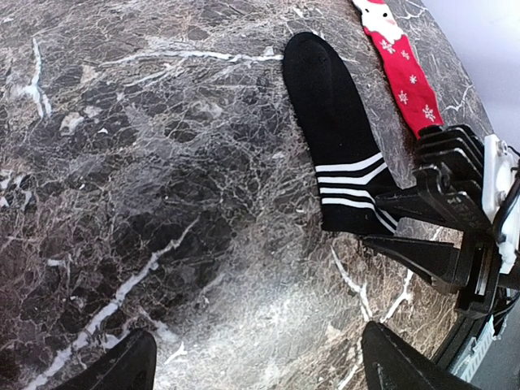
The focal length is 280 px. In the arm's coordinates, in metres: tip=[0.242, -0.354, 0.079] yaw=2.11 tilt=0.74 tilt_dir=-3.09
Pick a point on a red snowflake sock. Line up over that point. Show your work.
Red snowflake sock: at (414, 95)
Where the gripper would land: (213, 312)
Error right in the picture ~ 0.218 m
Error up in the picture ~ 0.199 m
Picture right, in the arm's axes = (cos(yaw), sin(yaw)) = (cos(2.11), sin(2.11)) = (-0.513, 0.858)
Picture up, in the arm's axes = (-sin(yaw), cos(yaw)) = (-0.858, -0.513)
Move = error right * picture right + error up * picture up = 0.218 * (-0.513, 0.858) + 0.199 * (-0.858, -0.513) = (-0.283, 0.085) m
Target = tip + move = (0.242, -0.354) + (-0.283, 0.085) = (-0.041, -0.269) m
Distance to move = sqrt((-0.283)**2 + 0.085**2) = 0.295 m
Lined up already (within 0.02 m)? 0.295 >= 0.02, so no
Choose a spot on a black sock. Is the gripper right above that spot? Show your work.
Black sock: at (353, 174)
Where the gripper would land: (213, 312)
Error right in the picture ~ 0.108 m
Error up in the picture ~ 0.094 m
Picture right, in the arm's axes = (cos(yaw), sin(yaw)) = (cos(2.11), sin(2.11)) = (-0.513, 0.858)
Picture up, in the arm's axes = (-sin(yaw), cos(yaw)) = (-0.858, -0.513)
Move = error right * picture right + error up * picture up = 0.108 * (-0.513, 0.858) + 0.094 * (-0.858, -0.513) = (-0.136, 0.044) m
Target = tip + move = (0.242, -0.354) + (-0.136, 0.044) = (0.106, -0.310) m
Distance to move = sqrt((-0.136)**2 + 0.044**2) = 0.143 m
Lined up (within 0.02 m)? 0.143 >= 0.02, so no
